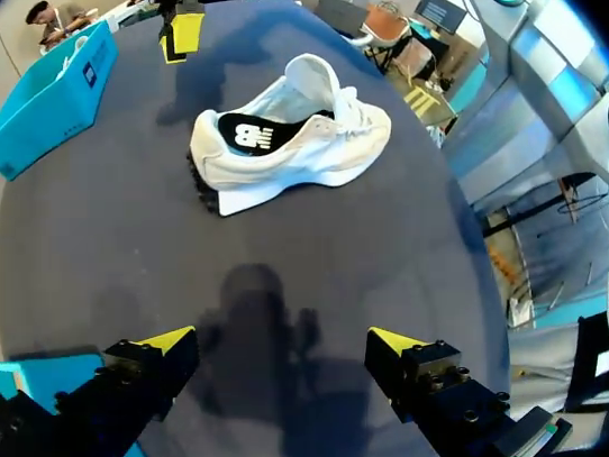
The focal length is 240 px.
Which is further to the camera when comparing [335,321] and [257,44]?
[257,44]

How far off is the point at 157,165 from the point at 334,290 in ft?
0.966

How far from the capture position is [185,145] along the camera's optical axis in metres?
0.304

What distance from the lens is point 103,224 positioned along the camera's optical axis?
0.790 ft

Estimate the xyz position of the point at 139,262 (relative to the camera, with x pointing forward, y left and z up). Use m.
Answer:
(0.238, 0.200, -0.039)

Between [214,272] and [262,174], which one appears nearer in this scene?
[262,174]

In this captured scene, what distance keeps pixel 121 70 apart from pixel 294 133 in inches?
20.31

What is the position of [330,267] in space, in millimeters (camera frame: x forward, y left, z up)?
(283, -32, -47)

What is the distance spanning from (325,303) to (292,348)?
64mm

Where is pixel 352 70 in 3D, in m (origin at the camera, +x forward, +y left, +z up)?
(0.449, -0.117, 0.362)

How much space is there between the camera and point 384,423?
225 millimetres

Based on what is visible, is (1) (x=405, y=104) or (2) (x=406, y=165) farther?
(1) (x=405, y=104)

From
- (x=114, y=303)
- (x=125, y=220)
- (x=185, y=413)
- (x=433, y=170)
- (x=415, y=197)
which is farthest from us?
(x=433, y=170)

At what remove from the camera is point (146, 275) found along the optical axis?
23.5cm

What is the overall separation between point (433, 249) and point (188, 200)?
0.353 m

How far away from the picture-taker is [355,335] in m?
0.261

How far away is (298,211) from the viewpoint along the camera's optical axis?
29.9cm

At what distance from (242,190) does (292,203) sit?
0.073 m

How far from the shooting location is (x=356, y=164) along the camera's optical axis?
11.65 inches

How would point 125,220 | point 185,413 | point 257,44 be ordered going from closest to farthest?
point 185,413, point 125,220, point 257,44

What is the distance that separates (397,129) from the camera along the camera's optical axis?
1.301 feet

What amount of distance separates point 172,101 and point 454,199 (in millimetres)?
532

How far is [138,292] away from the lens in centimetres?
22.6
